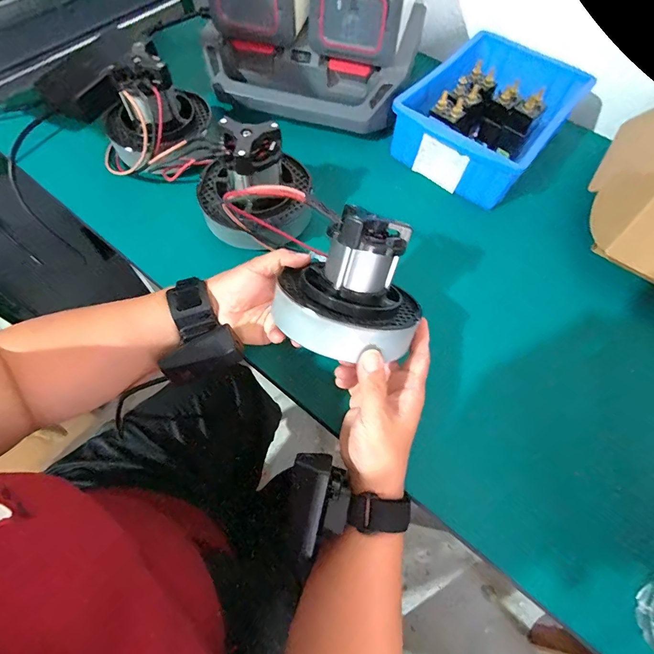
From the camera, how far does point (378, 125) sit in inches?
19.27

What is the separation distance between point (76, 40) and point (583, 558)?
0.946 meters

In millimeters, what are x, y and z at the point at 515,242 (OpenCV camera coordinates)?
(232, -104, 444)

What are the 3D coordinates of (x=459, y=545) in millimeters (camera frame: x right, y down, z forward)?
(350, 577, 952)

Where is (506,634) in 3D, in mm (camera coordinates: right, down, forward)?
(433, 742, 868)

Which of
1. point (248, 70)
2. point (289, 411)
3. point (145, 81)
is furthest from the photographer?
point (289, 411)

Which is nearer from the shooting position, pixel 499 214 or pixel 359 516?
pixel 359 516

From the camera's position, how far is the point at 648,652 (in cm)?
27.1

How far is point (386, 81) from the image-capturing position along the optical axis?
46.4 cm

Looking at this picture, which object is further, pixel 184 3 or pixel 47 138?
pixel 184 3

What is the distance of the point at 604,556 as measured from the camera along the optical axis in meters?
0.297

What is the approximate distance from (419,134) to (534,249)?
200 millimetres

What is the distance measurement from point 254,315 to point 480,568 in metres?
0.986

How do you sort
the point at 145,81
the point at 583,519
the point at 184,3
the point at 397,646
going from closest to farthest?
the point at 397,646 < the point at 583,519 < the point at 145,81 < the point at 184,3

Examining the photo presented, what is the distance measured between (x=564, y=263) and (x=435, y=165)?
0.198 meters

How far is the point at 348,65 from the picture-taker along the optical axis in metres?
0.476

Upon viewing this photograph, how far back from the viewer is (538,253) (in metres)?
0.439

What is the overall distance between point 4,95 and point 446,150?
2.149ft

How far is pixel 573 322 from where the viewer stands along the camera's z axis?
0.386m

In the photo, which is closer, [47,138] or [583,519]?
[583,519]

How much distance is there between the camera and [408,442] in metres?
0.287

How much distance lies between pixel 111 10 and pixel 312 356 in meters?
0.694

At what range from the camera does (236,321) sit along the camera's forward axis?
341mm
